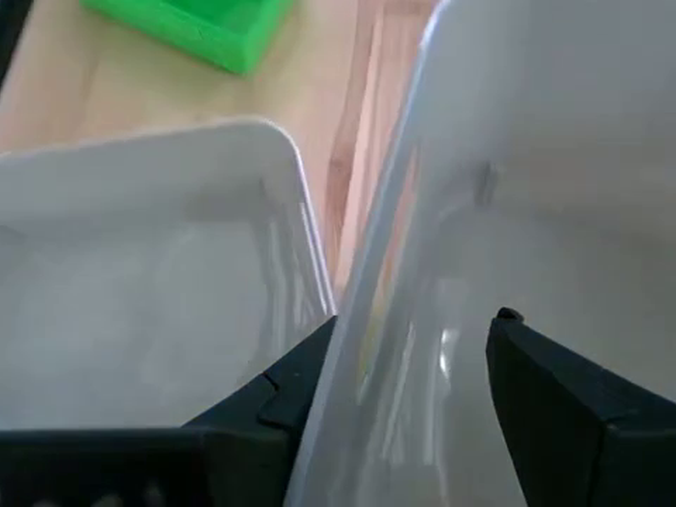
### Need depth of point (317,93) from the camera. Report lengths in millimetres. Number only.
316

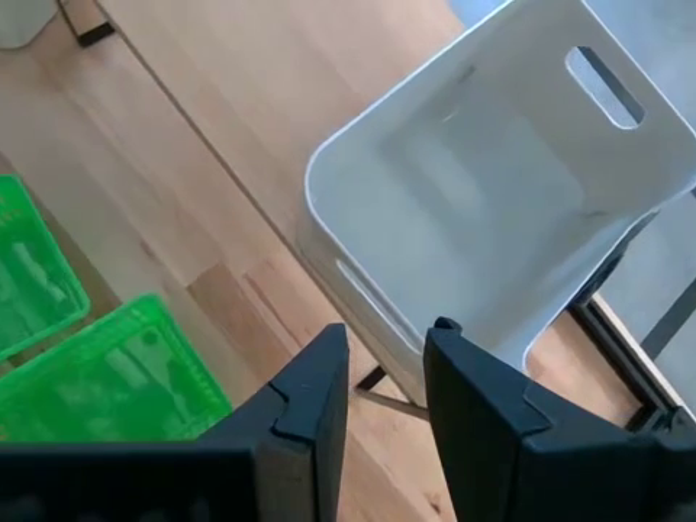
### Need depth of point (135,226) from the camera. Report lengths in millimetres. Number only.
389

